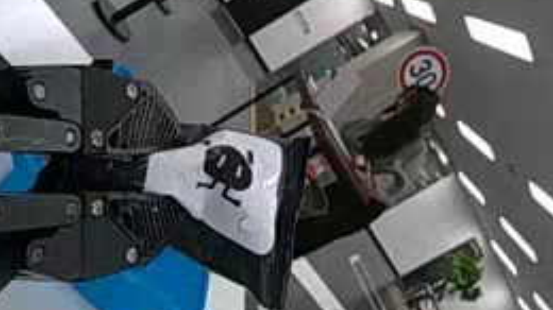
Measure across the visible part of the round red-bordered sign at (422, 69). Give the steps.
Physical size: about 39.3 cm
Edge pixels: (400, 69), (449, 69)
Apparent size = 449 - 400 = 49 px
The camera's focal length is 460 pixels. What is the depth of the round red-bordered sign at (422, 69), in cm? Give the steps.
Distance from the camera = focal length * physical size / apparent size = 460 * 39.3 / 49 = 368.9 cm
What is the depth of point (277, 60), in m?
7.026
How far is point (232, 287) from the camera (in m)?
0.767
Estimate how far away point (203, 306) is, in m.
0.483
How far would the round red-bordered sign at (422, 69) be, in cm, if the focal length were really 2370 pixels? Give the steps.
Distance from the camera = focal length * physical size / apparent size = 2370 * 39.3 / 49 = 1900.8 cm
